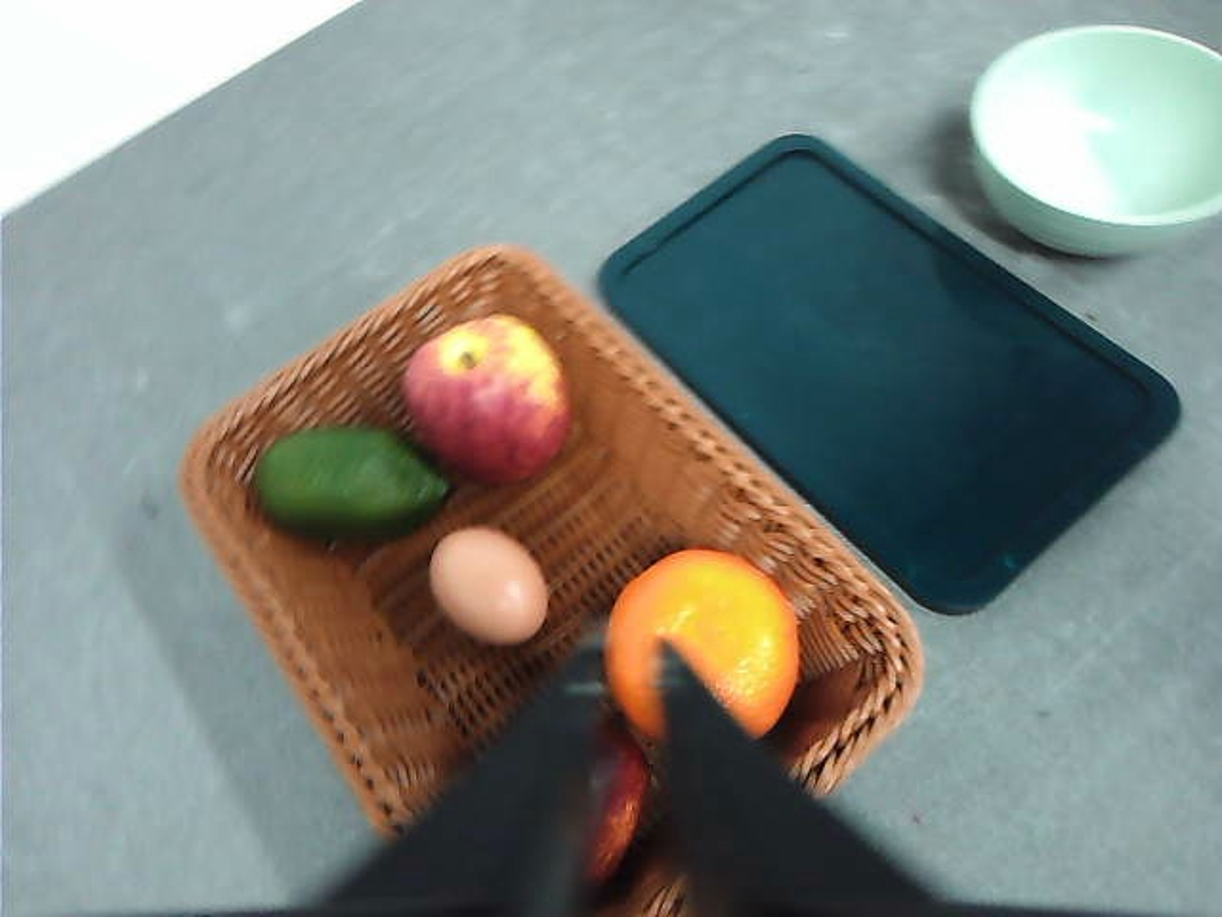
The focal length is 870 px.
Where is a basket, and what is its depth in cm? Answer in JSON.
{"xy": [652, 478], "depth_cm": 40.5}
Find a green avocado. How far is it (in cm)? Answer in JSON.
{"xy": [329, 482], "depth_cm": 38.3}
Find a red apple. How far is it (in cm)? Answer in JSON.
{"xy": [485, 396], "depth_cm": 37.4}
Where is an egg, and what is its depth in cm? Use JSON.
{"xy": [485, 581], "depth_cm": 36.5}
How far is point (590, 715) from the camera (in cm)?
9.2
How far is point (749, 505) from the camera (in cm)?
36.1
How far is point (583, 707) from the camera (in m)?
0.094
